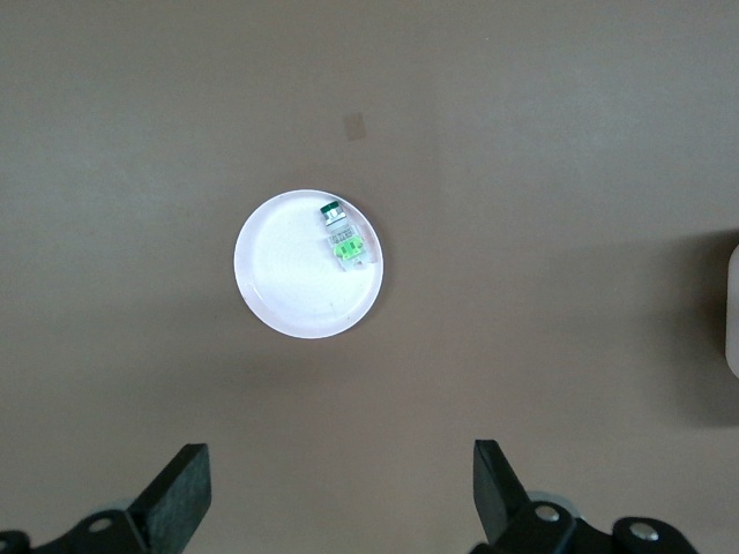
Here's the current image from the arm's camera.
which farther the surface at (x=154, y=464) or the surface at (x=418, y=21) ... the surface at (x=154, y=464)
estimated 3D distance, the surface at (x=618, y=177) to the surface at (x=203, y=349) ... 0.566 m
camera range to the surface at (x=203, y=349) ... 0.593 m
the surface at (x=163, y=335) camera distance ... 0.592 m
the surface at (x=618, y=177) camera depth ... 0.534 m
range the surface at (x=163, y=335) to the surface at (x=109, y=404) ... 0.132 m
the surface at (x=109, y=404) camera distance ... 0.612 m
